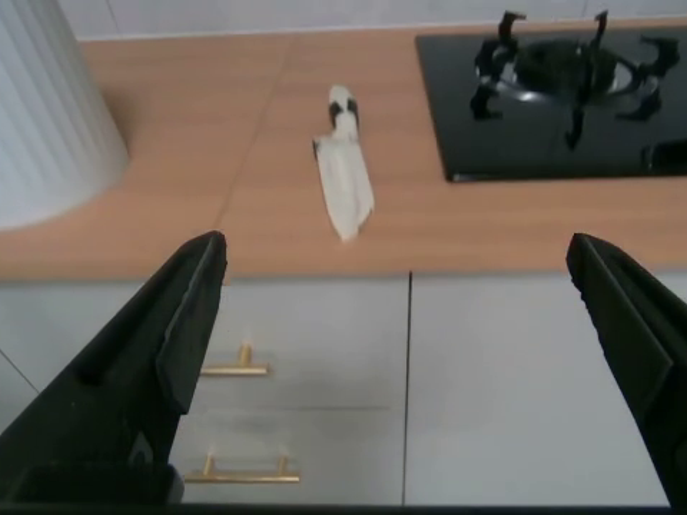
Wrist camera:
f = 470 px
Which would the camera see as farther away: the holder located at (x=3, y=116) or pixel (x=556, y=120)?
1) pixel (x=556, y=120)
2) the holder located at (x=3, y=116)
1

If you stretched a string from the knife located at (x=341, y=162) straight to the holder located at (x=3, y=116), how long would it be?
1) 15.9cm
2) 25.2cm
2

What depth does the camera see pixel (x=9, y=102) at?
1) 12.4cm
2) 20.7cm
3) 57.7cm
4) 34.6cm
4

what is the distance from camera to pixel (x=354, y=481) minus the distance to the knife located at (x=341, y=162)
1) 12.9cm
2) 46.2cm
3) 6.8cm
4) 24.4cm
4

Could you estimate how far pixel (x=322, y=258) is from the camera?
1) 49.7cm
2) 33.7cm
2

Is pixel (x=673, y=96) more remote from the camera than pixel (x=324, y=166)?
1) Yes
2) No
1

What's the straight distance from pixel (x=354, y=481) over to pixel (x=322, y=258)?
1) 25.1cm
2) 44.8cm
3) 79.9cm
2

If I'm looking through this camera, how far away is pixel (x=282, y=45)?
1) 155.1cm
2) 72.4cm
2

